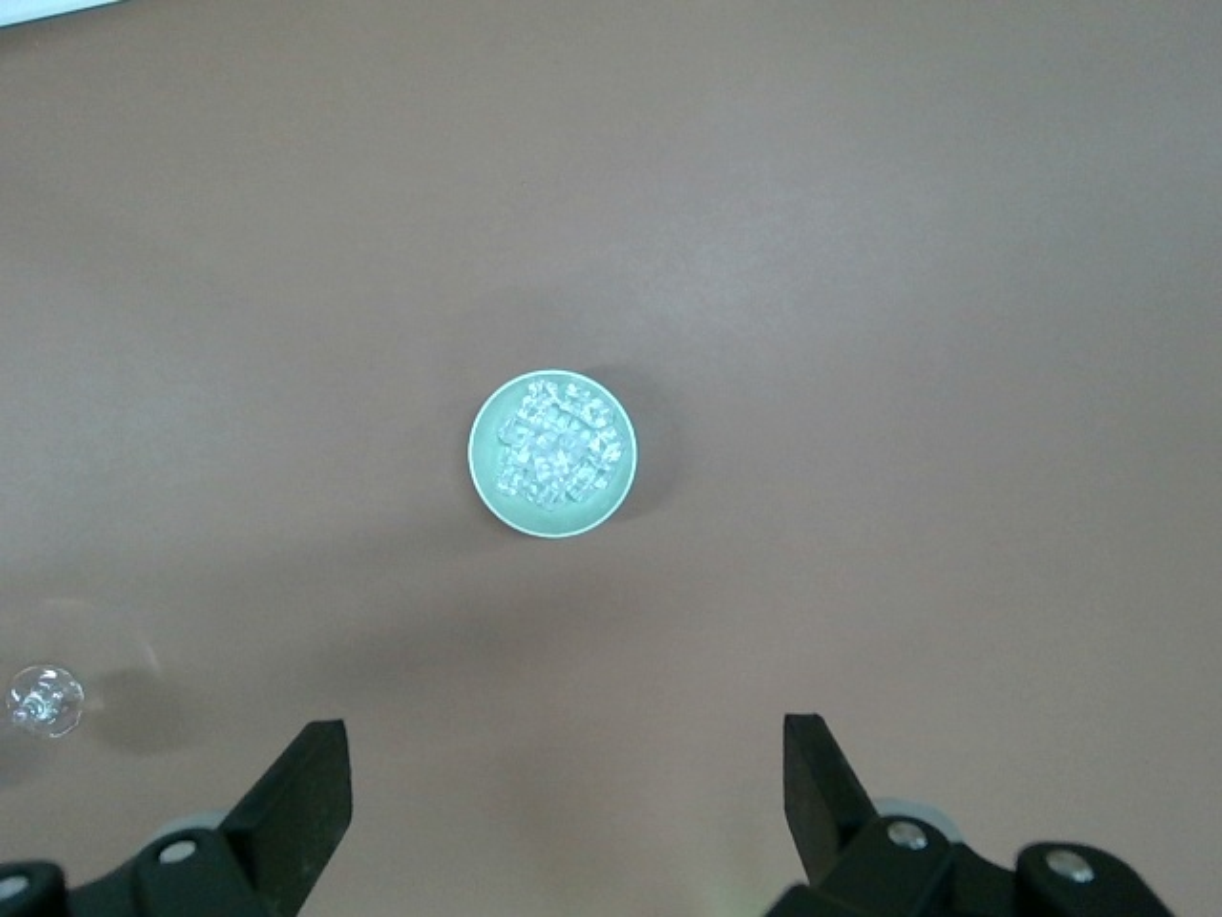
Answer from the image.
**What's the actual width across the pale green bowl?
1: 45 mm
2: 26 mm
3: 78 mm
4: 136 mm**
4

